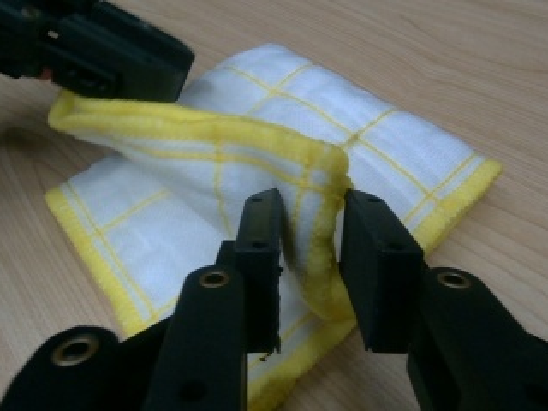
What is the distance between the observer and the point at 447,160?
13.5cm

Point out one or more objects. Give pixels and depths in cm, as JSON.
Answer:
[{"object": "cloth", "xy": [393, 146], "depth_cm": 14.0}]

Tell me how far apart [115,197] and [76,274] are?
0.035m

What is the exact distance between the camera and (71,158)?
191mm

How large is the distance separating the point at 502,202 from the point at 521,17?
149 mm

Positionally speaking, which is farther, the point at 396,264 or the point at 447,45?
the point at 447,45

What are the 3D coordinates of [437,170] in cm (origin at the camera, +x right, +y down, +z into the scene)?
(5.9, -1.3, 13.3)

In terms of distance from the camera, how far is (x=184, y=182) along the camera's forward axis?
0.124 meters

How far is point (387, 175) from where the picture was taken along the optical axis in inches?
5.24

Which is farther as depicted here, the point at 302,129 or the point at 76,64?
the point at 302,129

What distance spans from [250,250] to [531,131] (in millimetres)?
164

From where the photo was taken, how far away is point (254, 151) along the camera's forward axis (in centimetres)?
9.9

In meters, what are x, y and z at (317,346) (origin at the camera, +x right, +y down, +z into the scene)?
(0.014, 0.044, 0.116)

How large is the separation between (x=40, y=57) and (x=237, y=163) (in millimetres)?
79

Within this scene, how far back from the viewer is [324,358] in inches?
4.74

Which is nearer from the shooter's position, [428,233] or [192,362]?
[192,362]

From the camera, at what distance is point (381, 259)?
0.070 metres

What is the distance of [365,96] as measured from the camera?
160 millimetres
